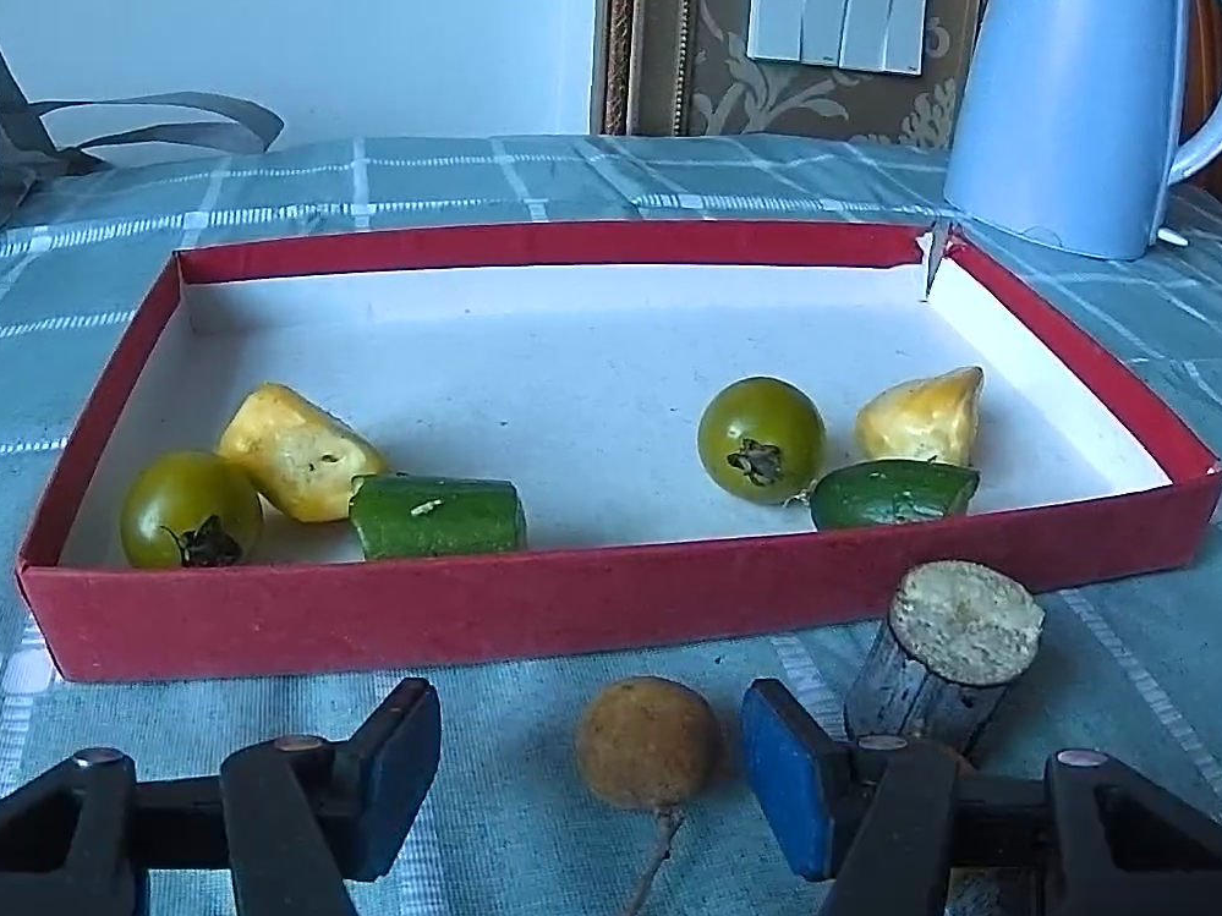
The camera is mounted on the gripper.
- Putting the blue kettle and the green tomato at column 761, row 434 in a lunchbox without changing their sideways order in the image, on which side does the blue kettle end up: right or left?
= right
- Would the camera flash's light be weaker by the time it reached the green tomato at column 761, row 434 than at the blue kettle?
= no
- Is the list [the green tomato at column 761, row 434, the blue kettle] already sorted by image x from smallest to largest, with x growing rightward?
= yes
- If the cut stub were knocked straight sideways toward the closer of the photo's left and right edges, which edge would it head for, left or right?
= right
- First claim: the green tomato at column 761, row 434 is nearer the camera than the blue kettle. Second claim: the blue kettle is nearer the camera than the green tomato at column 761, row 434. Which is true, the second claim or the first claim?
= the first claim
